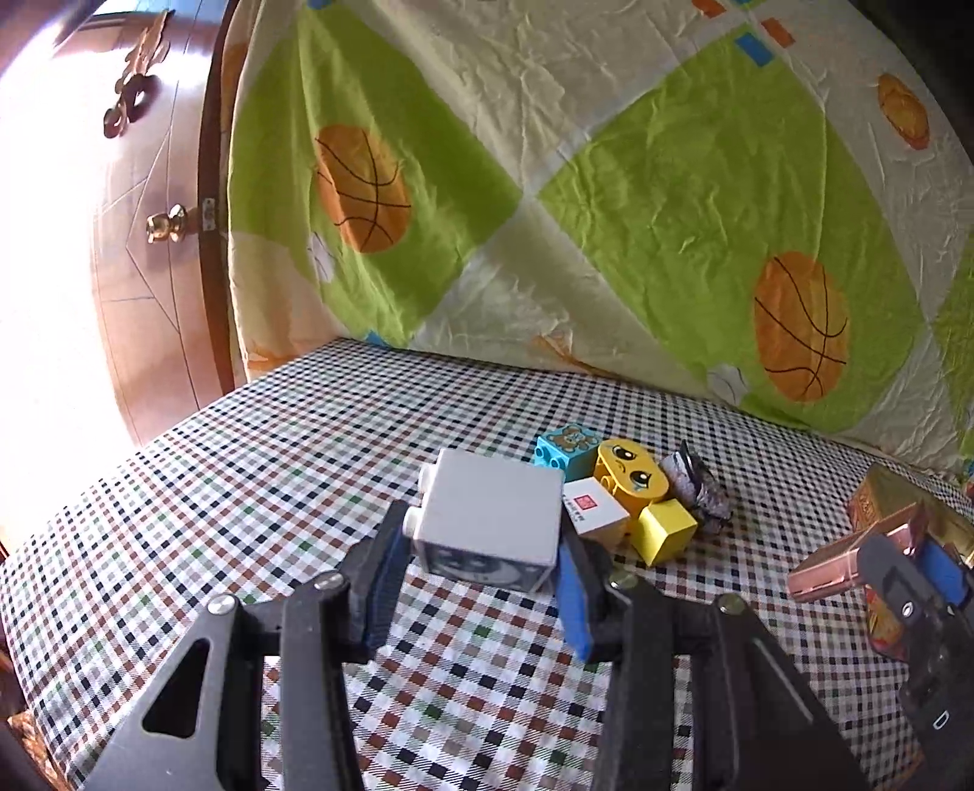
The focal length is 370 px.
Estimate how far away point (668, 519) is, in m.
0.190
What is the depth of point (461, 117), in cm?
30.5
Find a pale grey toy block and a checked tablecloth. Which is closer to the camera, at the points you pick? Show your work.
Pale grey toy block: at (493, 511), depth ~ 9.9 cm
Checked tablecloth: at (274, 462), depth ~ 25.6 cm
Compare the depths: 9.9 < 25.6
Closer to the camera: pale grey toy block
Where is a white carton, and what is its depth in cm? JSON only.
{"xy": [593, 508], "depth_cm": 20.1}
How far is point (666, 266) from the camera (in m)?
0.310
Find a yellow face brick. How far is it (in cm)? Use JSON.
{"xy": [633, 475], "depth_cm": 21.7}
